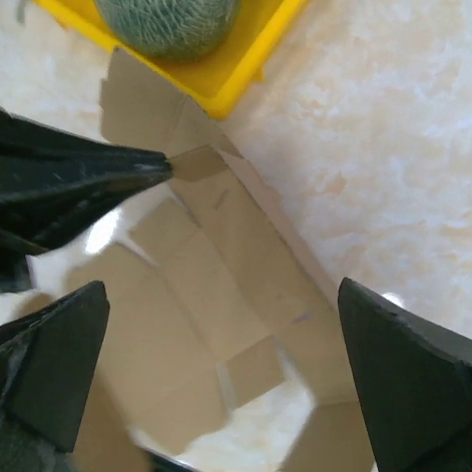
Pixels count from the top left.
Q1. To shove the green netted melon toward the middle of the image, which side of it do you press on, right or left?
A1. left

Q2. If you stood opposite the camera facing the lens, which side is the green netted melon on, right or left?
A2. right

